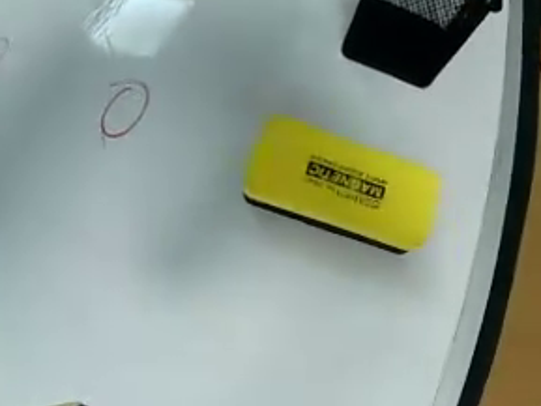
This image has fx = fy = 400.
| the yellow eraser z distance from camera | 215 mm |
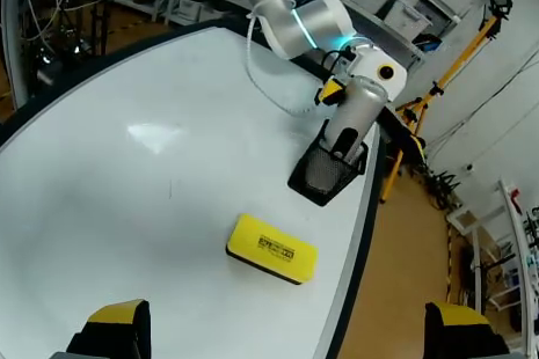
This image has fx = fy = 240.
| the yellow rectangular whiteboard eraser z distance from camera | 279 mm |
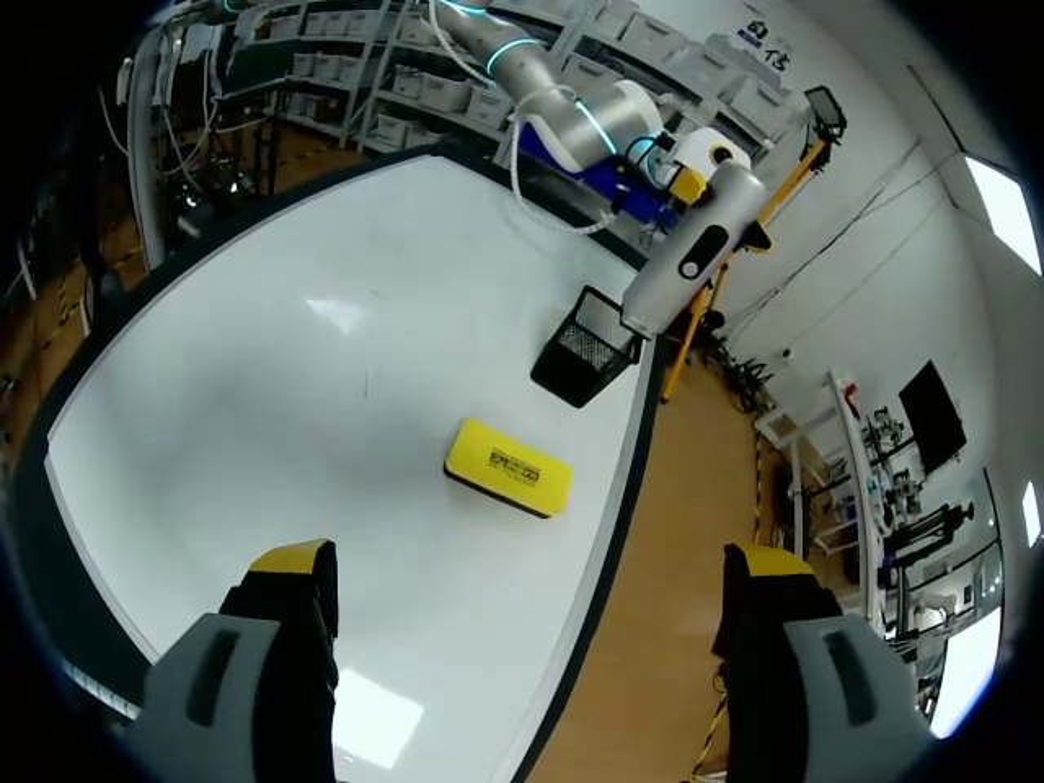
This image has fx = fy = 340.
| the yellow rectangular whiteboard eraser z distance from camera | 279 mm |
